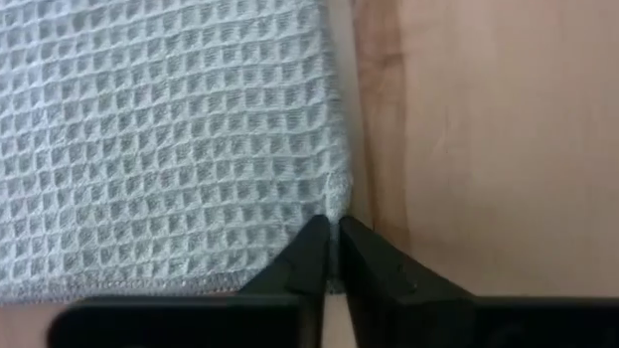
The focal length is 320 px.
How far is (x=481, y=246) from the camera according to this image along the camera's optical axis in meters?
0.105

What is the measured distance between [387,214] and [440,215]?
0.056 feet

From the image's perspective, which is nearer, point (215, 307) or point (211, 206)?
point (215, 307)

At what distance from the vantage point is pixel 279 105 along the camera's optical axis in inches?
4.19

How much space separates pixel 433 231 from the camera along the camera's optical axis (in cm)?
10.6

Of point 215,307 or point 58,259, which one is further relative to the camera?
point 58,259

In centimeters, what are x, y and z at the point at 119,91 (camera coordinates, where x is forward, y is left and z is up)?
(11.4, 6.8, 2.9)

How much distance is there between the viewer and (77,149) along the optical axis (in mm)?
116

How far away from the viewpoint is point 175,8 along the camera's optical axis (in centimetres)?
11.0

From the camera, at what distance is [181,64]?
111 mm

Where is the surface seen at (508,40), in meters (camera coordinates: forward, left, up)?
(0.100, -0.062, 0.042)

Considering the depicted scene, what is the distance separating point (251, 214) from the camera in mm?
109

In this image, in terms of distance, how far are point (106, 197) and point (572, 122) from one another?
6.22 inches

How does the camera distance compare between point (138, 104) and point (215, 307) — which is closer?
point (215, 307)

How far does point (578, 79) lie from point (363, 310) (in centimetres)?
9.6

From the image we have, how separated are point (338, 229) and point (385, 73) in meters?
0.053

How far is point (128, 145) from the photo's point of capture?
114 mm

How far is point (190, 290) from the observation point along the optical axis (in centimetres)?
11.1

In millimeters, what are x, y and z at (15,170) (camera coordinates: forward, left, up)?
(118, 109, 1)

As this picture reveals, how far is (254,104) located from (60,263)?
0.306 ft

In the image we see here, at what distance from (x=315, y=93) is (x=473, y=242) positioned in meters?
0.071
